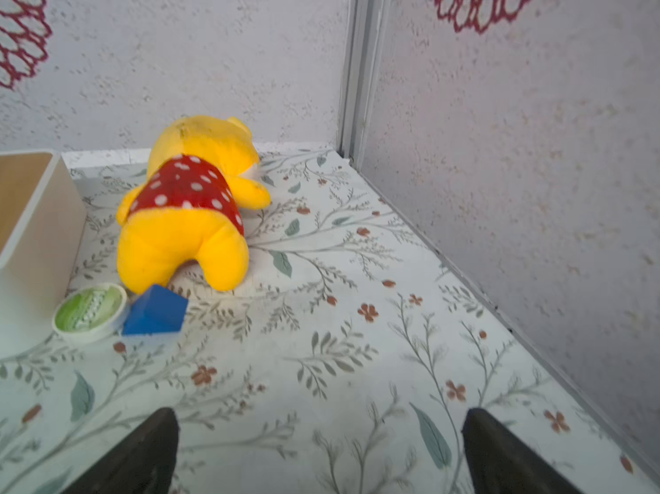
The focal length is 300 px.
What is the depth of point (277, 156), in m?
0.458
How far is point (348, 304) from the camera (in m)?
0.253
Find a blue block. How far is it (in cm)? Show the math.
Pixel: (156, 316)
Opposite edges: (131, 306), (180, 327)
Size in the image = √((180 − 131)² + (327 − 306)²) = 53 px
Real size ≈ 4.0 cm
Distance = focal length × real size ÷ size in the image = 300 × 4.0 ÷ 53 = 22.6 cm
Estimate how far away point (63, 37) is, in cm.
34.5
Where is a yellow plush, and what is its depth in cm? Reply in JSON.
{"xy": [180, 221], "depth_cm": 21.8}
